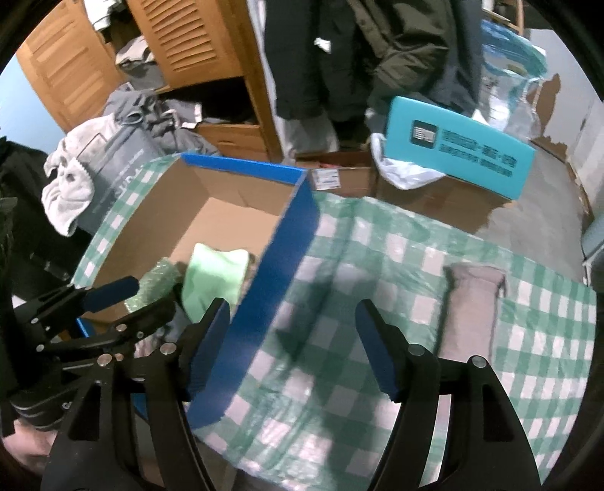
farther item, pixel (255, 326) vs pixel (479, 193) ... Pixel (479, 193)
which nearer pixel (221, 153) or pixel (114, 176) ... Pixel (114, 176)
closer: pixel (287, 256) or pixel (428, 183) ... Pixel (287, 256)
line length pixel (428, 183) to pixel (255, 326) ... 469mm
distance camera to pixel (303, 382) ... 230mm
